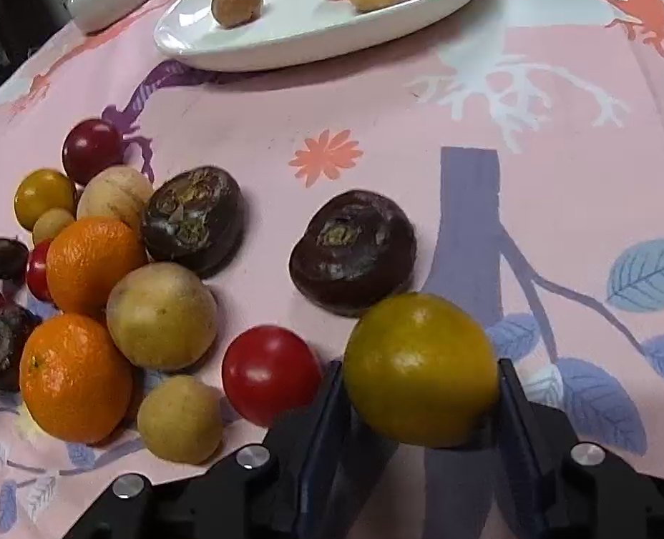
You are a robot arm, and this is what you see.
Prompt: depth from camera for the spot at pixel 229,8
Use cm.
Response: 28 centimetres

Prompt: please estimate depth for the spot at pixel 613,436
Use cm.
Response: 10 centimetres

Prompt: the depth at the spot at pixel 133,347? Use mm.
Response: 135 millimetres

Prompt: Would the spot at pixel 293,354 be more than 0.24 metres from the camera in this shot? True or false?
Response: false

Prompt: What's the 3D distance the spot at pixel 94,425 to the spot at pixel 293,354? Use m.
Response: 0.08 metres

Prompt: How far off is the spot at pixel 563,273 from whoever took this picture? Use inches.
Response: 5 inches

